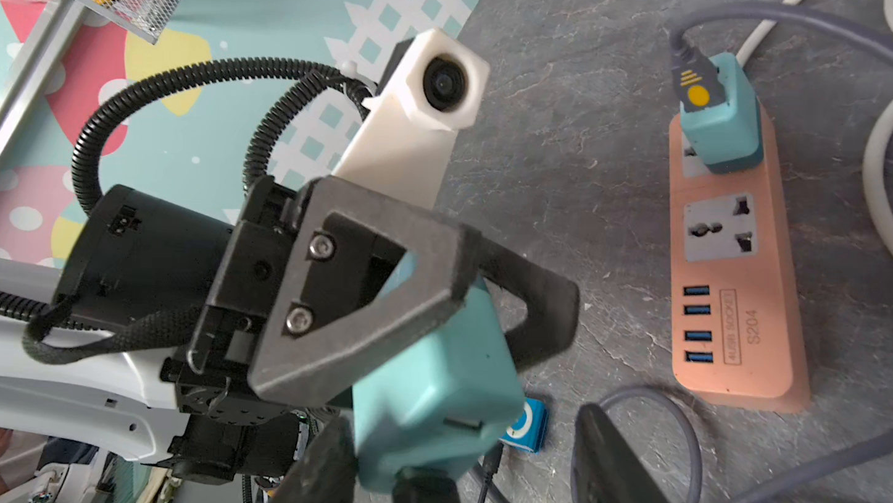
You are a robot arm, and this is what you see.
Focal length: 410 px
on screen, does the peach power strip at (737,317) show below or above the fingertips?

In the image, the peach power strip at (737,317) is above the fingertips.

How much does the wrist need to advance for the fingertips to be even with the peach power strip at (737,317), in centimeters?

About 9.4 centimeters along the axis.

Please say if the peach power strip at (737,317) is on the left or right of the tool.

Pretty sure it's right.

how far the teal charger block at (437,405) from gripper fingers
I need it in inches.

Around 0.7 inches to the teal charger block at (437,405).

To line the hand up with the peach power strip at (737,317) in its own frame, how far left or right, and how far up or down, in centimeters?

Aligning the claw with the peach power strip at (737,317) in the gripper's frame takes 13.2 centimeters to the right and 4.2 centimeters down.

